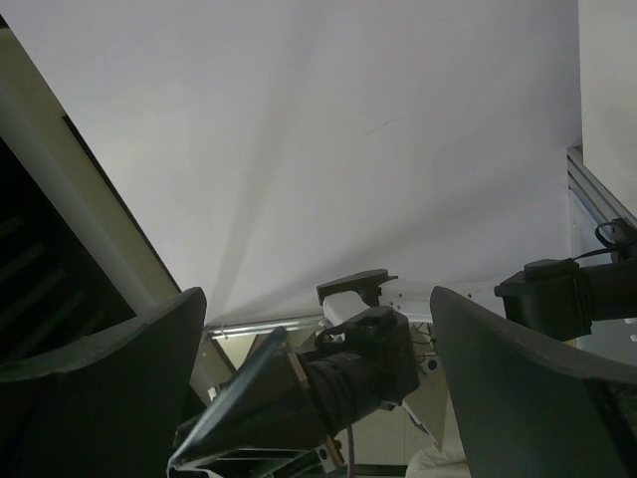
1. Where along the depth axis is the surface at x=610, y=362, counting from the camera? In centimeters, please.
roughly 7.2 centimeters
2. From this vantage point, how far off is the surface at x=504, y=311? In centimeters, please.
roughly 45.0 centimeters
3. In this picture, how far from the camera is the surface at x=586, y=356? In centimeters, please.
roughly 8.0 centimeters
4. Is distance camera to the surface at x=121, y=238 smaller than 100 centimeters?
nope
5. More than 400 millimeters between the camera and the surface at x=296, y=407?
nope
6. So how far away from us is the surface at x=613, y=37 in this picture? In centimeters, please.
roughly 42.2 centimeters
